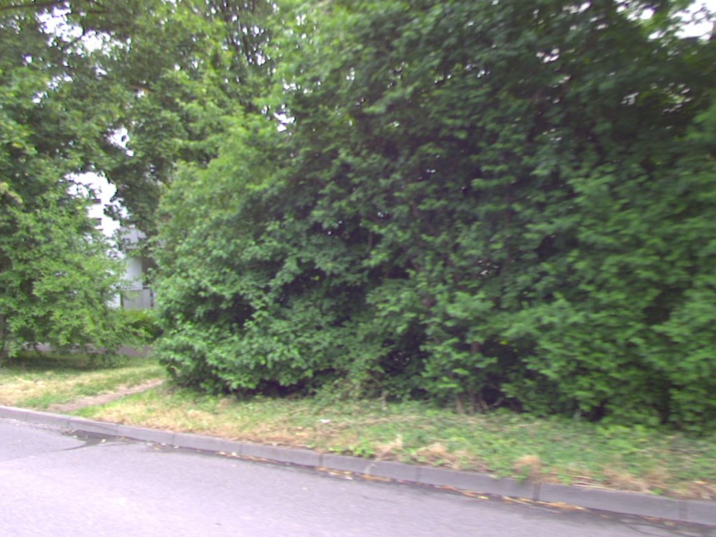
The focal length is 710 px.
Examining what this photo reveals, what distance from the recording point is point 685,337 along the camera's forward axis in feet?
19.3

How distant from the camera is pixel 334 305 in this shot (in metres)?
8.53

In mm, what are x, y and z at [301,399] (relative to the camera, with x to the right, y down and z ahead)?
(-699, 1581, 8689)

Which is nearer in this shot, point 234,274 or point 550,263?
point 550,263

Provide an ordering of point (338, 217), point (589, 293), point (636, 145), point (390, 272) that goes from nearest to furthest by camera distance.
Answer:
1. point (636, 145)
2. point (589, 293)
3. point (338, 217)
4. point (390, 272)

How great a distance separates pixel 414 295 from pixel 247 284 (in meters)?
2.20

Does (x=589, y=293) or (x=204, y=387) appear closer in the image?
(x=589, y=293)

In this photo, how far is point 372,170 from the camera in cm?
727

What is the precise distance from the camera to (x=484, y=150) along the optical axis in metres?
7.11

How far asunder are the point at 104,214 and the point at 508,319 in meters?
9.86

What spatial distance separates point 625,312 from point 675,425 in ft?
3.72

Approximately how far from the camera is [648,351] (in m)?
6.35

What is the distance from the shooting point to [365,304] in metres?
8.96

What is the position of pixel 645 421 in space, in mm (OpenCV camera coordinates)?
(2554, 1328, 6368)

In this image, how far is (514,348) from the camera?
7.77 meters

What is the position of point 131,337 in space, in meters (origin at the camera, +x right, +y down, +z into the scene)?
(-4.59, 1.36, 14.16)

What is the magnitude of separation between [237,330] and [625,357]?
15.6 feet

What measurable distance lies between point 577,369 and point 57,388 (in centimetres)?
861

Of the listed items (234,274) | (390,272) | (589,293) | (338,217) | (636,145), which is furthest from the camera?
(390,272)

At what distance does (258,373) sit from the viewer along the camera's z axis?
8738 mm

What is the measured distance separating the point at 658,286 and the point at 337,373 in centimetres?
370

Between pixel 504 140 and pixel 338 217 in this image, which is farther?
pixel 338 217

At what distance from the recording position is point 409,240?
24.0 ft
